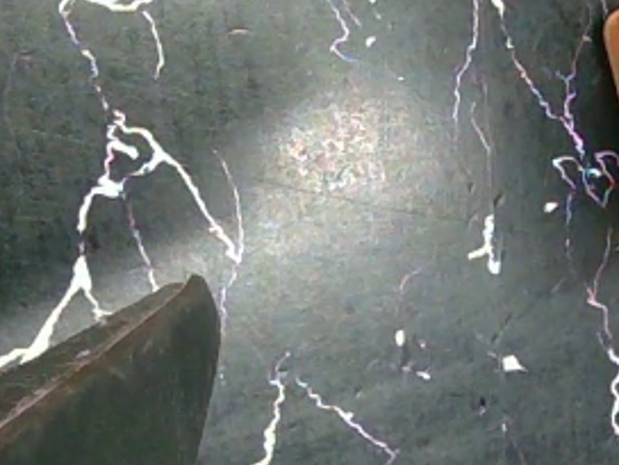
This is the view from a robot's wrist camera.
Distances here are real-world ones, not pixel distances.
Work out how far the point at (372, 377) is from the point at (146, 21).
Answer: It's about 0.099 m.
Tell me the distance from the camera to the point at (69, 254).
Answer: The depth is 0.211 m.
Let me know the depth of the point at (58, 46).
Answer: Looks like 0.199 m.
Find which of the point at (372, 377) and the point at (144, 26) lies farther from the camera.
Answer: It would be the point at (372, 377).
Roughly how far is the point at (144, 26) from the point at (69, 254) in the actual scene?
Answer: ~0.049 m
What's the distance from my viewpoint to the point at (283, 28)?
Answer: The depth is 0.212 m.
